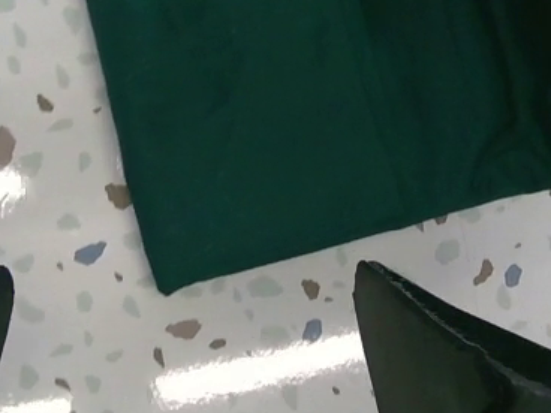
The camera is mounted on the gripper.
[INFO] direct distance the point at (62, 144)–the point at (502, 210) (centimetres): 29.0
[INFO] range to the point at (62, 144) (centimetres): 33.1
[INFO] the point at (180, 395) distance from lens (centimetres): 34.9
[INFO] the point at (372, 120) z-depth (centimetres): 38.2
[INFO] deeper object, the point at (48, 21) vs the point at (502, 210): point at (502, 210)
